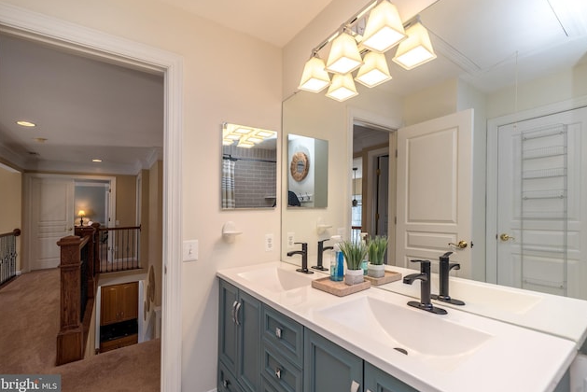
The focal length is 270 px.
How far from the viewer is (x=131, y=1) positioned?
1.57 metres

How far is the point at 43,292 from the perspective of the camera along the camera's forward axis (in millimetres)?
4585

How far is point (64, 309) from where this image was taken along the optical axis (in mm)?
2552

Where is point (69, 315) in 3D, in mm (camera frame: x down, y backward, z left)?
(1128, -2566, 2108)

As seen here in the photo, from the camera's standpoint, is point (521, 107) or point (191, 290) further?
point (191, 290)

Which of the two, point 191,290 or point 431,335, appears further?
point 191,290

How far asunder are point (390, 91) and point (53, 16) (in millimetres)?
1787

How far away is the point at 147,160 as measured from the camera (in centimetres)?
590

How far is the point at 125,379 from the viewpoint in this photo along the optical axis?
2.05 meters

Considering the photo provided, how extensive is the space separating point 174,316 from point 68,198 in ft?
23.0

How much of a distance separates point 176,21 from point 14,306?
478cm

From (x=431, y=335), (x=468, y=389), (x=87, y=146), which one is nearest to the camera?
(x=468, y=389)

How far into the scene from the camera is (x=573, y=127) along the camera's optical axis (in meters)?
0.92

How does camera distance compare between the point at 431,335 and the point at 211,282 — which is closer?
the point at 431,335

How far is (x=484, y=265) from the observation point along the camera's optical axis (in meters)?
1.14

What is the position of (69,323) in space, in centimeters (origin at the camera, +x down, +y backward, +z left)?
(119, -255, 210)

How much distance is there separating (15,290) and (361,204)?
6.23 meters

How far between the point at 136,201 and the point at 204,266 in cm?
666

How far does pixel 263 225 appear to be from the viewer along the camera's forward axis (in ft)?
6.81

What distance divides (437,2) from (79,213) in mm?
8722

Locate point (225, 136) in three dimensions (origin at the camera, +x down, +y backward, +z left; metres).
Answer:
(-0.41, -1.89, 0.47)

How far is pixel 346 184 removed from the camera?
5.76 feet

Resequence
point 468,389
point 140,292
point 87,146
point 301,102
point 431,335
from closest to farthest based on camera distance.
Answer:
point 468,389, point 431,335, point 301,102, point 87,146, point 140,292
